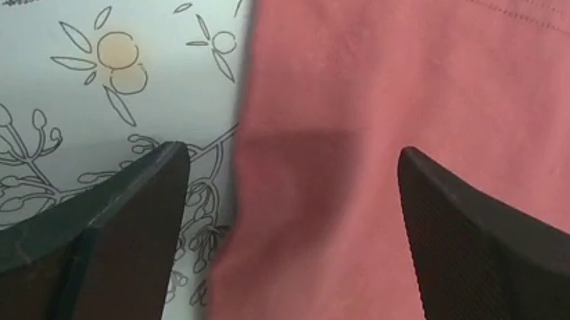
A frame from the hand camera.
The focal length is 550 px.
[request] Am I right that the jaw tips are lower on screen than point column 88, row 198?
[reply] No
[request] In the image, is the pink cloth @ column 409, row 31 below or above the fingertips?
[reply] Above
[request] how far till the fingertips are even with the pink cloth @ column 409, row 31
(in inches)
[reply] 1.9in
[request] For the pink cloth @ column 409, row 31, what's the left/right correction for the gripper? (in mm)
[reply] Right by 39mm
